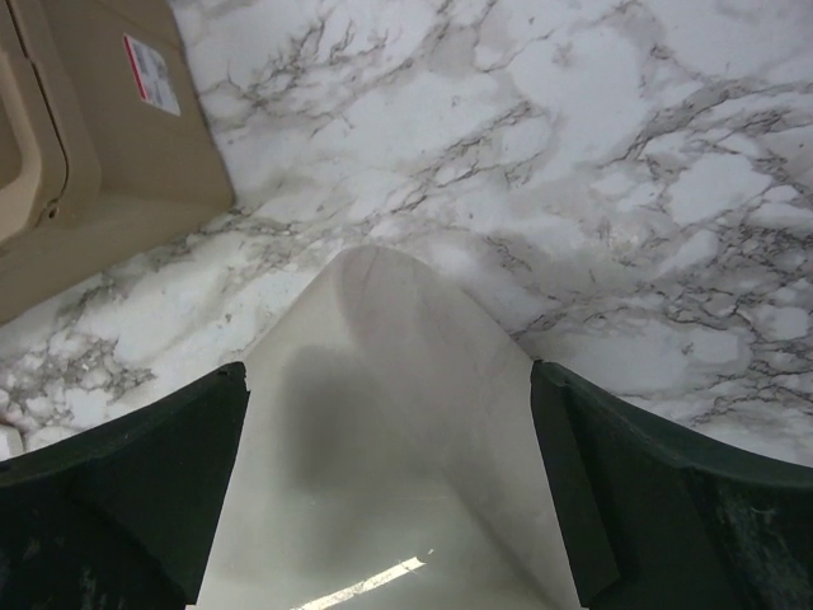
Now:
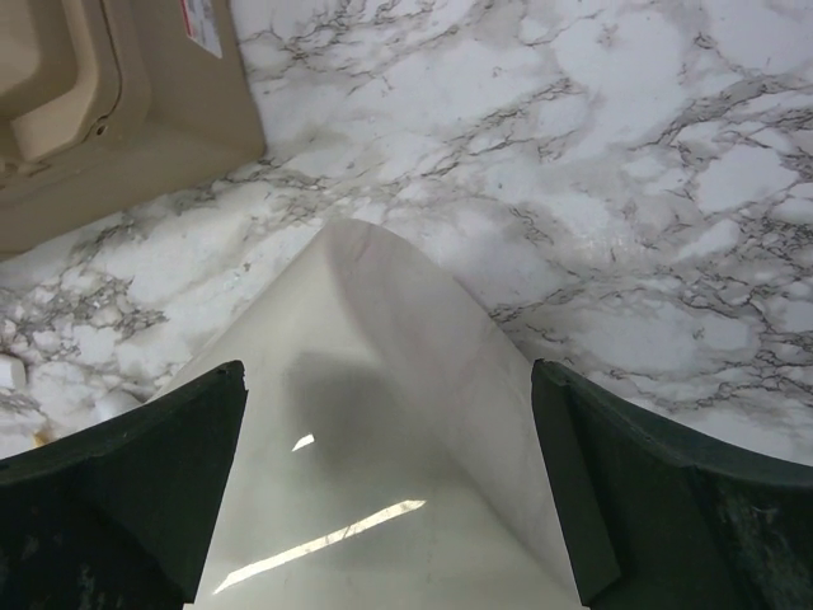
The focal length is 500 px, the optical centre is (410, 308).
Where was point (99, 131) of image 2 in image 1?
[51, 214]
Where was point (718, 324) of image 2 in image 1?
[707, 338]
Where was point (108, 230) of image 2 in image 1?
[89, 292]
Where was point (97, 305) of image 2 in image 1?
[85, 368]
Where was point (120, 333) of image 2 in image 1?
[110, 394]
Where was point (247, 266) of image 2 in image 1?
[228, 317]
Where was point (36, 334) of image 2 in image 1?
[29, 401]
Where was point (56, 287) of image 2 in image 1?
[44, 353]
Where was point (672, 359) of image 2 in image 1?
[663, 376]
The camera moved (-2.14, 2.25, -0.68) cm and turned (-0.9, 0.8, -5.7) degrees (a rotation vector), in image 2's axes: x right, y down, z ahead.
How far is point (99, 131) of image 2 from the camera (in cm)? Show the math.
Match in image 1: (51, 214)
Lens distortion: small
Corrected for the turn = (51, 214) rotated by (0.9, -0.8, 5.7) degrees = (51, 169)
Parallax in x = 51 - 99 = -48 px
Pixels from centre = 51 - 410 = -359 px
Depth = (focal length · move right - pixels from centre · move ahead) / parallax = (500 · (-2.14) - (-359) · (-0.68)) / (-48) = (-1070 - 244.12) / (-48) = -1314.12 / (-48) = 27.4 cm
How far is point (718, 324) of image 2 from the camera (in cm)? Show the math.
Match in image 1: (707, 338)
Lens distortion: small
Corrected for the turn = (707, 338) rotated by (0.9, -0.8, 5.7) degrees = (693, 359)
Parallax in y = 359 - 324 = 35 px
Pixels from centre = 359 - 308 = 51 px
Depth = (focal length · move down - pixels from centre · move ahead) / parallax = (500 · 2.25 - 51 · (-0.68)) / 35 = (1125 - (-34.68)) / 35 = 1159.68 / 35 = 33.1 cm
